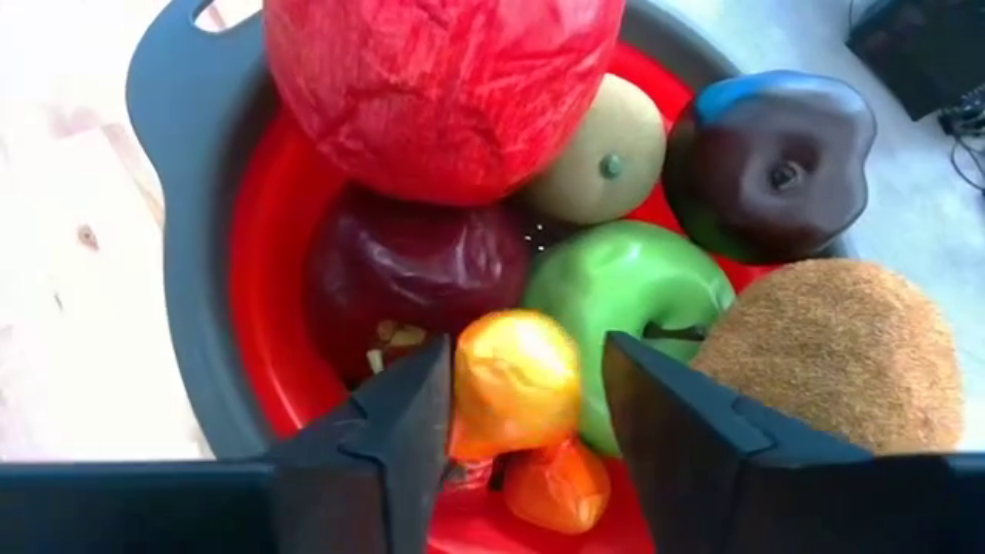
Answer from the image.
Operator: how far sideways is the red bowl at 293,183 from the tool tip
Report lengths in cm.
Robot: left: 6.6 cm
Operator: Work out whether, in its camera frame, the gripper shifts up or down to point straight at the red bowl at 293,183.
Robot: up
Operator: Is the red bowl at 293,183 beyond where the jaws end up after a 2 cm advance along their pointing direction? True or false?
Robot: true
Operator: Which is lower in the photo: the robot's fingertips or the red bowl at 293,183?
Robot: the robot's fingertips
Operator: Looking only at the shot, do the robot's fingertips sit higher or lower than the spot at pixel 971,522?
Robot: higher
